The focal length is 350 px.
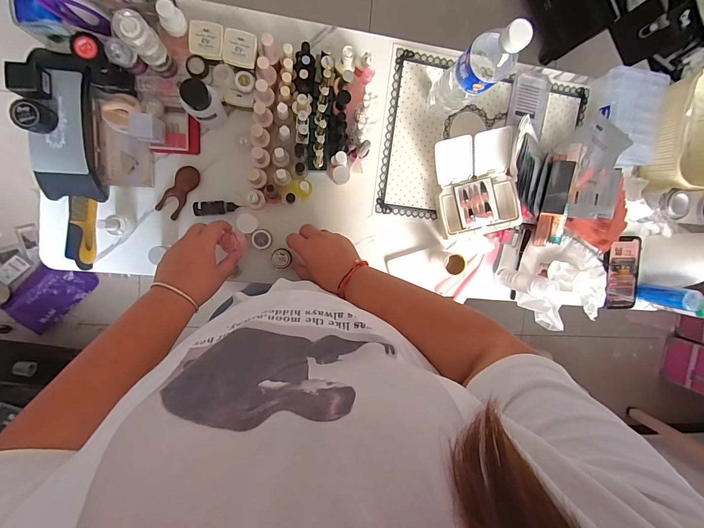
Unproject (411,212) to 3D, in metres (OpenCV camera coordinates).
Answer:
(0.109, -0.096, 0.639)

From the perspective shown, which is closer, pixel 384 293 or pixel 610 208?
pixel 384 293

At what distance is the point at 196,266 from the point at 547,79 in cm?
68.8

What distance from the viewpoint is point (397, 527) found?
0.161 metres

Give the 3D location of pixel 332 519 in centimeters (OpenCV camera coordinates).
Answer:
(-0.9, 12.1, 16.5)

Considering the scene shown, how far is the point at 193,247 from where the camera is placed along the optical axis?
0.486m

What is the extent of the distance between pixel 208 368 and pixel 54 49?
23.06 inches

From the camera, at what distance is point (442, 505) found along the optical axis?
163mm

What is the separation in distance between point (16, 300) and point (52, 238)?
0.898 m

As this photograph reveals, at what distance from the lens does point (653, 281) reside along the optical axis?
0.717 m

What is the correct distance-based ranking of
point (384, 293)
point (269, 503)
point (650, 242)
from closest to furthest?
point (269, 503) < point (384, 293) < point (650, 242)

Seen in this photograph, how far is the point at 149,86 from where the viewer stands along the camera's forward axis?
1.724 ft

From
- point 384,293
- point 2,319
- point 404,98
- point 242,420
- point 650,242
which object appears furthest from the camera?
point 2,319

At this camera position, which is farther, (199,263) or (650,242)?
(650,242)

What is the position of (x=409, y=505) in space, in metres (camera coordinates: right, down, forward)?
(0.027, 0.115, 0.165)

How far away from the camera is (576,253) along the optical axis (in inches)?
26.78

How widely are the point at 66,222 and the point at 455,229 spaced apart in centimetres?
64.2

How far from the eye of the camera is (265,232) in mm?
580

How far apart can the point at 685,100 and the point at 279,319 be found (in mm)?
773

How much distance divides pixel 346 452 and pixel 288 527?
0.136 feet

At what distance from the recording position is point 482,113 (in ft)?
2.097

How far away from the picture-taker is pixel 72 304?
122.0cm

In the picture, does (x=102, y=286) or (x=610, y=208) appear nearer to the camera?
(x=610, y=208)
